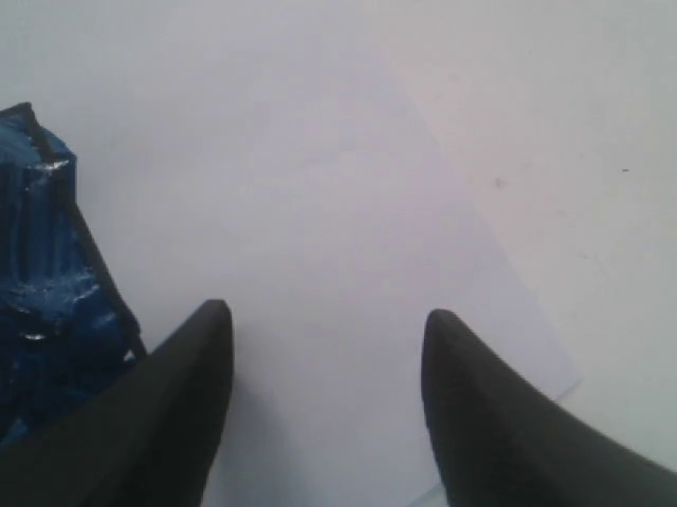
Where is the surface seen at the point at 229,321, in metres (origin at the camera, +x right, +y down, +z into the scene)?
(-0.024, 0.020, 0.115)

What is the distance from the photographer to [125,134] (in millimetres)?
146

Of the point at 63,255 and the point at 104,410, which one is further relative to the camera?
the point at 63,255

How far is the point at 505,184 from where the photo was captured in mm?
160

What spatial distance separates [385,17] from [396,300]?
95 millimetres

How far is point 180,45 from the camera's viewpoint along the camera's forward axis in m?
0.158

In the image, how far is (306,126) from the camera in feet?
0.511

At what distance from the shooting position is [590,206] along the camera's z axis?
163 millimetres

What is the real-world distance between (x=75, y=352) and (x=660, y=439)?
0.495 ft

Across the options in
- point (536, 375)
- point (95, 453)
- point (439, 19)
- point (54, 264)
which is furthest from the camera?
point (439, 19)

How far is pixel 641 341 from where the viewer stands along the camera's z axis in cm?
15.1

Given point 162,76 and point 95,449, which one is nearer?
point 95,449

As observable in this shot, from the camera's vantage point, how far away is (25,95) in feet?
0.476

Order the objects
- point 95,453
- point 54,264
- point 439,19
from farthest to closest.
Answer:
1. point 439,19
2. point 54,264
3. point 95,453

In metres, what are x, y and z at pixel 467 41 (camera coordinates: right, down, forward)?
(0.044, -0.064, 0.176)

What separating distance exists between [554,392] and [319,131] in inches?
3.87

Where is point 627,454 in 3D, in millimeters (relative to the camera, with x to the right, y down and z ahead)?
(38, 29, 69)

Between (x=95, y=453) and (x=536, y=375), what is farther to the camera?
(x=536, y=375)

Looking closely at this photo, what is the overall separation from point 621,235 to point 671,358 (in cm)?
3.8

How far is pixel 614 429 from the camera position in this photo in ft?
0.463

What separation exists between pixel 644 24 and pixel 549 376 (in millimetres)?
137

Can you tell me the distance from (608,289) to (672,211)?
0.038 metres

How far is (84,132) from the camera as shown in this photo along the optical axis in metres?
0.144
